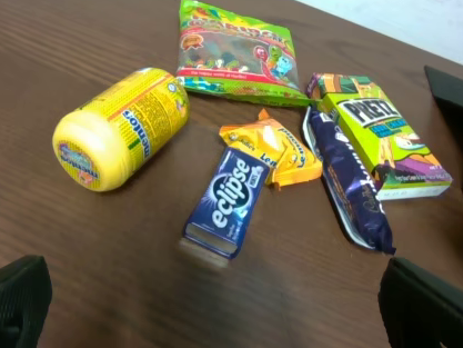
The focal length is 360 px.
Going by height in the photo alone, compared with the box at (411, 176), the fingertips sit lower.
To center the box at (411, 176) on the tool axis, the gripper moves 6.6 in to the right and 3.2 in down.
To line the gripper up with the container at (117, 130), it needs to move 2.3 in to the left.
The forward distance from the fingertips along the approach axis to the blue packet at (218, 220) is 4.8 in.
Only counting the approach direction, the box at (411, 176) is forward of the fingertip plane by 7.6 in.
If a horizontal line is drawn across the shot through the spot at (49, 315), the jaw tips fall above it.
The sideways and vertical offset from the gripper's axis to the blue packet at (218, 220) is 0.2 in to the right and 2.9 in down.
